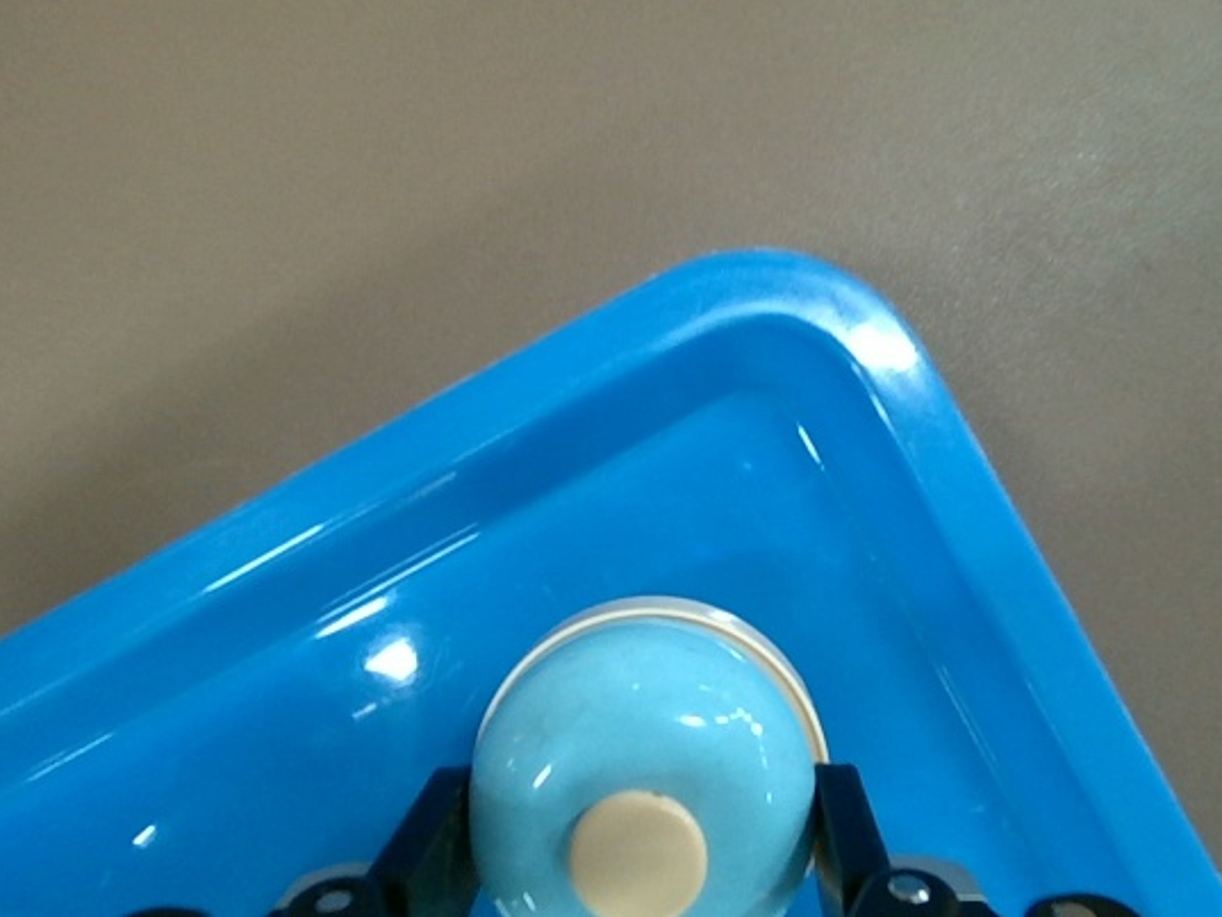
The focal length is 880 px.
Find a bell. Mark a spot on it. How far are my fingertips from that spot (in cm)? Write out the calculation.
Where the fingertips would meet: pixel (643, 804), depth ≈ 16.4 cm
Bell: pixel (645, 822), depth ≈ 12.3 cm
Ahead = object depth − fingertip depth = 12.3 − 16.4 = -4.1 cm
Right of the fingertips ≈ 0.3 cm
Down from the fingertips ≈ -1.2 cm
Straight-line distance = √(ahead² + right² + down²) = √((-4.1)² + 0.3² + (-1.2)²) = 4.3 cm
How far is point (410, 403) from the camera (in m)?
0.21
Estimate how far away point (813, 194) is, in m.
0.20
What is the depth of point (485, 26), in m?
0.21
